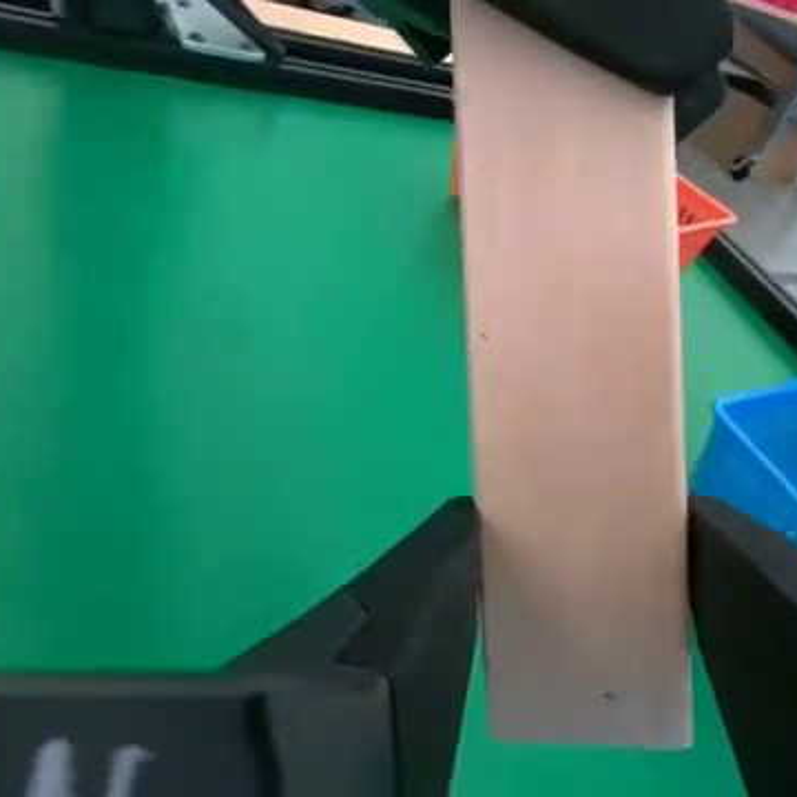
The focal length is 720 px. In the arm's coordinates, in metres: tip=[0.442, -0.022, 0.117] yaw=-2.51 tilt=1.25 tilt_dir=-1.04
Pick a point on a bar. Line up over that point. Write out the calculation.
Bar: at (576, 379)
Spot straight below the gripper: (573, 523)
Gap right in the picture ≈ -0.009 m
Gap up in the picture ≈ 0.005 m
Picture right, in the arm's axes = (cos(yaw), sin(yaw)) = (cos(-2.51), sin(-2.51)) = (-0.807, -0.590)
Picture up, in the arm's axes = (-sin(yaw), cos(yaw)) = (0.590, -0.807)
Move = gap right * picture right + gap up * picture up = -0.009 * (-0.807, -0.590) + 0.005 * (0.590, -0.807) = (0.010, 0.001) m
Target = tip + move = (0.442, -0.022) + (0.010, 0.001) = (0.452, -0.021) m
Distance to move = sqrt(0.010^2 + 0.001^2) = 0.010 m
Lined up before moving (within 0.02 m)? 0.010 < 0.02, so yes
